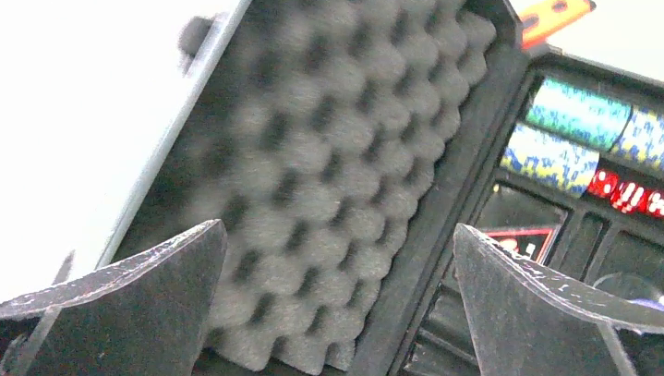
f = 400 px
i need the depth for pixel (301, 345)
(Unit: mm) Roughly 275 mm.
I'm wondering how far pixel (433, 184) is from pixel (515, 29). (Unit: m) Roughly 0.141 m.
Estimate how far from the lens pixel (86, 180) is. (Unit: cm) Roughly 36.1 cm.
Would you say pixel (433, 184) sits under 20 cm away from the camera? No.
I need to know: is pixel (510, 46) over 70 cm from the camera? No.
